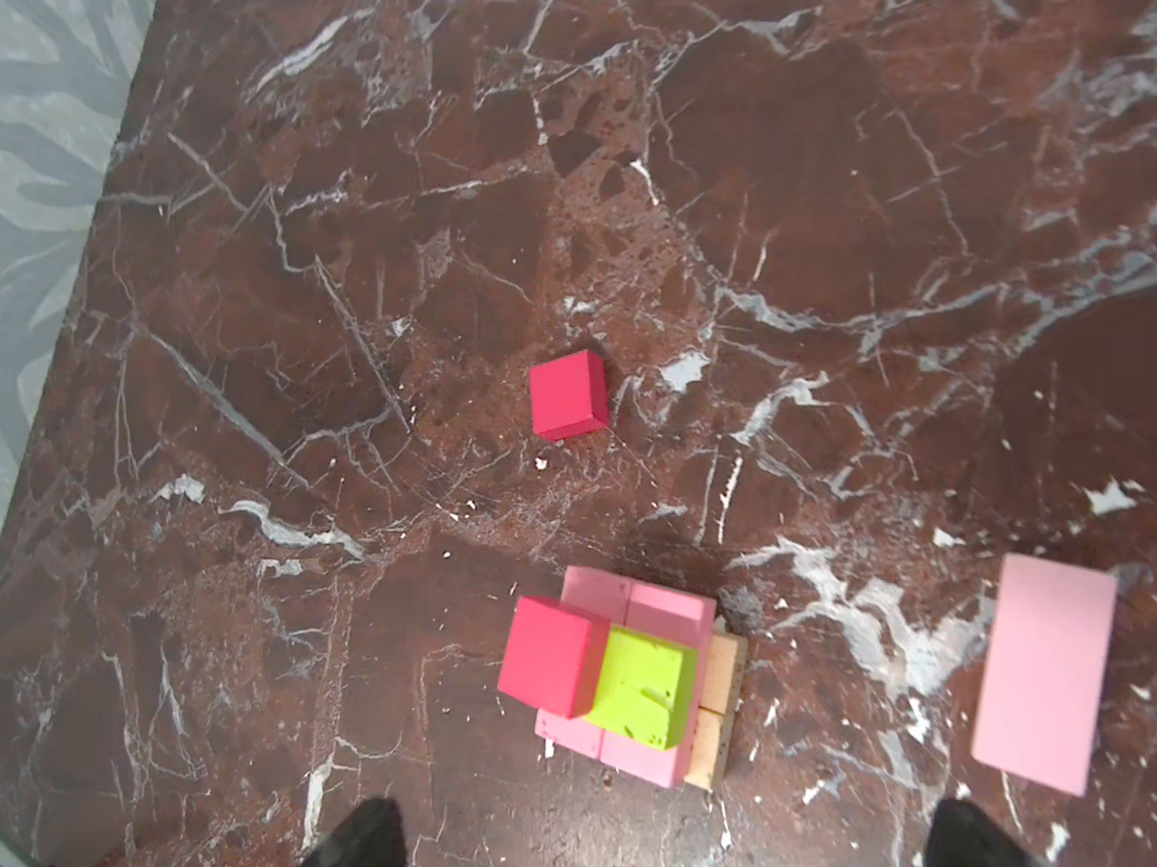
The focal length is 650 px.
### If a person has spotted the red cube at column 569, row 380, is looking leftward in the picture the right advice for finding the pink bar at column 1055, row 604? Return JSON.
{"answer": "no"}

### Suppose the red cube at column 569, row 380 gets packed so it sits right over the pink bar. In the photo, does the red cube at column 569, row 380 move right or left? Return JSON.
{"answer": "right"}

